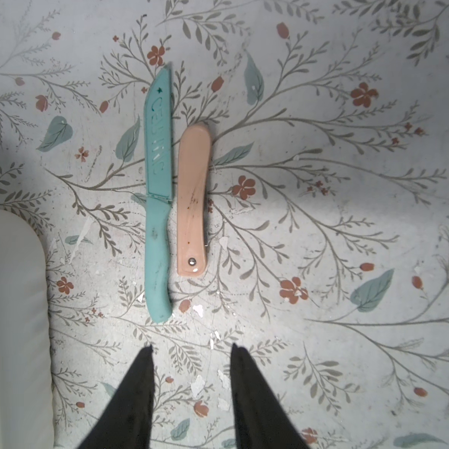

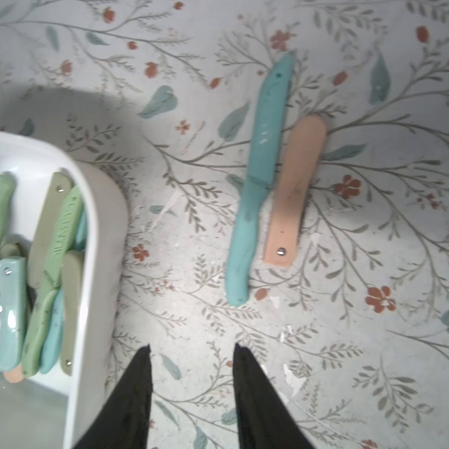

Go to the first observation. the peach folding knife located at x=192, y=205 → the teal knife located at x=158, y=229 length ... 31 mm
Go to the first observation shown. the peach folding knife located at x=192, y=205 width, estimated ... 20 mm
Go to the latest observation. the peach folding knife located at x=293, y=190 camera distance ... 178 mm
